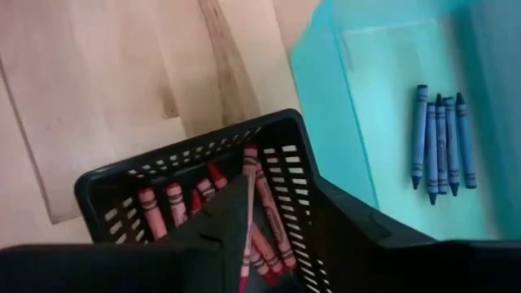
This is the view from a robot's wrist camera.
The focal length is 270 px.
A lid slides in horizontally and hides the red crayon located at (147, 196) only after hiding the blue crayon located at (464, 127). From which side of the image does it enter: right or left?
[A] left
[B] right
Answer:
[B] right
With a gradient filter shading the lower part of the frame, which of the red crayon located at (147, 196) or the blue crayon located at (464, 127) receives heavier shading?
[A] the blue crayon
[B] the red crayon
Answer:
[B] the red crayon
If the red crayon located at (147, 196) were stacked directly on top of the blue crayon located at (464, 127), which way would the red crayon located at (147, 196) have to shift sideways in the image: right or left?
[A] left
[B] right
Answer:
[B] right
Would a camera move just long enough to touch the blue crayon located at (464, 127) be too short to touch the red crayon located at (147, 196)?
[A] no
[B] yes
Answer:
[A] no
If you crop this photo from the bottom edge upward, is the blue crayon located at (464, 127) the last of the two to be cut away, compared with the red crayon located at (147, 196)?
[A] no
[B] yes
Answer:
[B] yes
